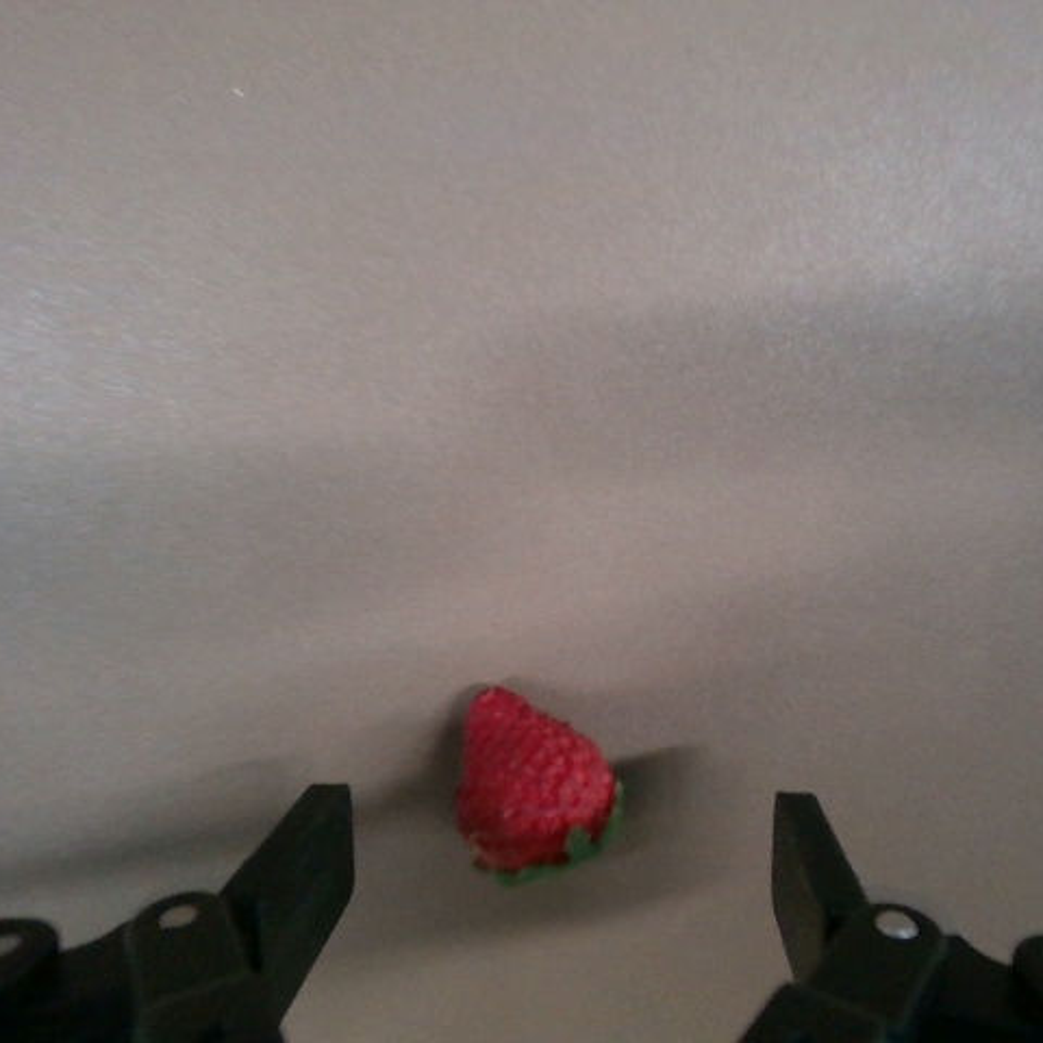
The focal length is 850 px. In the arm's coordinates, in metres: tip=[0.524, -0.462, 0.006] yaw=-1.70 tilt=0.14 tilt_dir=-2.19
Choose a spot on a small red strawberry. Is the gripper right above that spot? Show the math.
Small red strawberry: pixel (537, 792)
Spot straight below the gripper: (562, 849)
Gap right in the picture: about -0.004 m
Gap up in the picture: about 0.019 m
Picture right, in the arm's axes = (cos(yaw), sin(yaw)) = (cos(-1.70), sin(-1.70)) = (-0.129, -0.992)
Picture up, in the arm's axes = (-sin(yaw), cos(yaw)) = (0.992, -0.129)
Move = gap right * picture right + gap up * picture up = -0.004 * (-0.129, -0.992) + 0.019 * (0.992, -0.129) = (0.019, 0.002) m
Goal = tip + move = (0.524, -0.462) + (0.019, 0.002) = (0.543, -0.460) m
Distance to move = sqrt(0.019^2 + 0.002^2) = 0.019 m
Lined up (within 0.02 m)? 0.019 < 0.02, so yes
